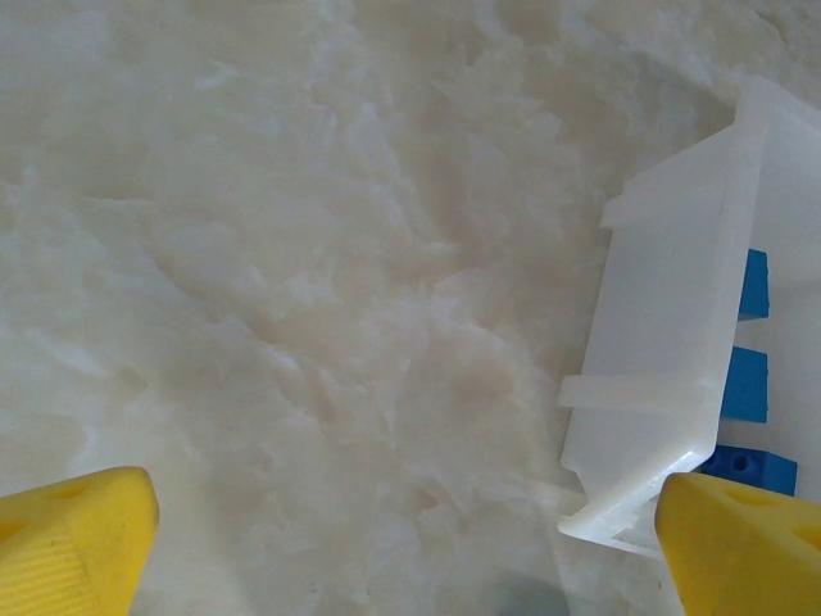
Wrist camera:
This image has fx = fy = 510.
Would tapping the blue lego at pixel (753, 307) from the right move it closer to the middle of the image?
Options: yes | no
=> yes
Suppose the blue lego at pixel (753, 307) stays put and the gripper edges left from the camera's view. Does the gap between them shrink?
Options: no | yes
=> no
